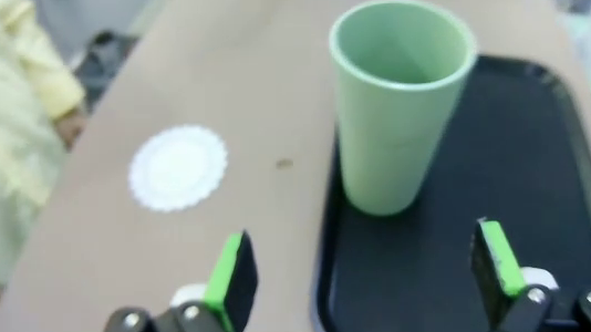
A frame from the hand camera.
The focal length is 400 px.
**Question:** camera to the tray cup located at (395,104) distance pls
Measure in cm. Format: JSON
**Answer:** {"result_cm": 22}

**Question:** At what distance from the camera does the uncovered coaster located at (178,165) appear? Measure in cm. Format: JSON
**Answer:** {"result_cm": 37}

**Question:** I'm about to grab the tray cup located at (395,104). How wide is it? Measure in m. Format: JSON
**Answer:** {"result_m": 0.08}

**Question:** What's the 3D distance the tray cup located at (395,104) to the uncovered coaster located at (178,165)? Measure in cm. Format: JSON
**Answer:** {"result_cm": 24}

